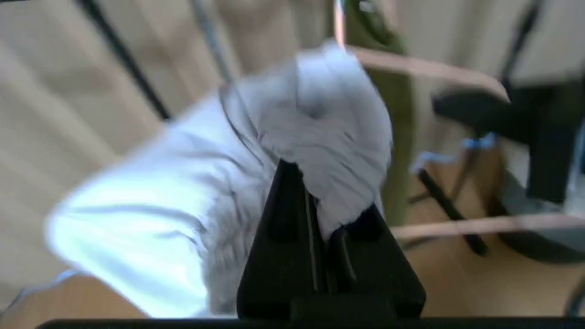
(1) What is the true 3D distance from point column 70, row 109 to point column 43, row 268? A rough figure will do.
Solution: 94 centimeters
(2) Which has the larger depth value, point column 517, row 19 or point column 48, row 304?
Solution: Point column 48, row 304
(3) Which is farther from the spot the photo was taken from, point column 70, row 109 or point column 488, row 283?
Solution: Point column 488, row 283
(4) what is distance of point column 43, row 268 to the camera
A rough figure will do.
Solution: 125 centimeters
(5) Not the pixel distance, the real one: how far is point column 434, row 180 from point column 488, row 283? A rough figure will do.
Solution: 42 centimeters
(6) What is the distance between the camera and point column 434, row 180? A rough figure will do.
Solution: 124 centimeters
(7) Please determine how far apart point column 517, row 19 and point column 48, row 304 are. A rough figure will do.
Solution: 209 centimeters
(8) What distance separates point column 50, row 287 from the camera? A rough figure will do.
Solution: 137 centimeters
